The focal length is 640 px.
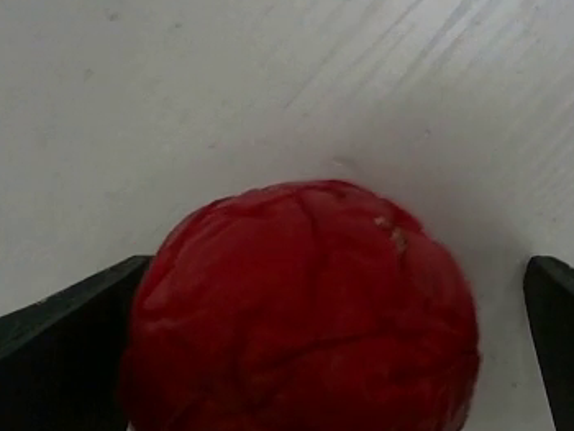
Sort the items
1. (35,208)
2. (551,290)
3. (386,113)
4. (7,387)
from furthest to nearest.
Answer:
(35,208), (386,113), (551,290), (7,387)

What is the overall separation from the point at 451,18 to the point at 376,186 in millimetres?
42

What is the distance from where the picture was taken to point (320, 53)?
0.486 ft

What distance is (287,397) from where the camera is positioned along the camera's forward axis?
0.326 feet

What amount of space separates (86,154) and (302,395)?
95 mm

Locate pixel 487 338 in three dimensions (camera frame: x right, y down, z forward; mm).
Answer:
(49, 30, 153)

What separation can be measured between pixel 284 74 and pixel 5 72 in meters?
0.071

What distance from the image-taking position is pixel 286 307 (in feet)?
0.337

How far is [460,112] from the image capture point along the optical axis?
0.144 meters

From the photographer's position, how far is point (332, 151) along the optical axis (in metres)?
0.152

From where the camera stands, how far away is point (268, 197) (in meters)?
0.120

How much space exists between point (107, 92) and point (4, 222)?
1.78 inches

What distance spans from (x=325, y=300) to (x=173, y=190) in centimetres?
7.1

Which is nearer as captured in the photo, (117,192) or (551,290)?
(551,290)

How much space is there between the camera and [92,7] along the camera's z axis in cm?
15.8

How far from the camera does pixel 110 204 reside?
6.57 inches

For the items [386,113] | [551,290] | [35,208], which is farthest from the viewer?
[35,208]

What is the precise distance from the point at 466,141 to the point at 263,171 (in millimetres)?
49

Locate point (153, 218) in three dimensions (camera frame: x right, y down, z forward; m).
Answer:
(-0.033, 0.001, 0.165)

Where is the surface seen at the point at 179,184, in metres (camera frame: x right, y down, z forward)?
(-0.026, -0.008, 0.162)

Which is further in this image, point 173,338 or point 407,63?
point 407,63

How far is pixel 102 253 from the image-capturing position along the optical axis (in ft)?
0.559

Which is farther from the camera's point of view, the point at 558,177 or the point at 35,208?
the point at 35,208
